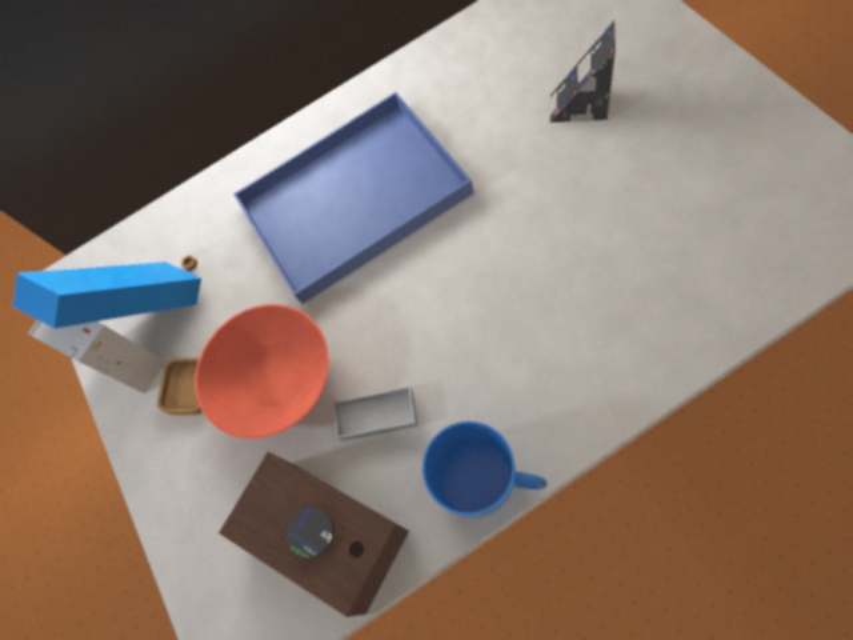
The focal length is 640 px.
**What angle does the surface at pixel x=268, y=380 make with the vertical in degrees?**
90

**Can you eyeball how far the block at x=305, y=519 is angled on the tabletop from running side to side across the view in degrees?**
29

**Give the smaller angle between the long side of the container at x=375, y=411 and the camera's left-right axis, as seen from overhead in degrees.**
9

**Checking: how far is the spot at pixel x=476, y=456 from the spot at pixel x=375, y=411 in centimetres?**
13.7

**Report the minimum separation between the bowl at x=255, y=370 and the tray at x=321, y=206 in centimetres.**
2.9

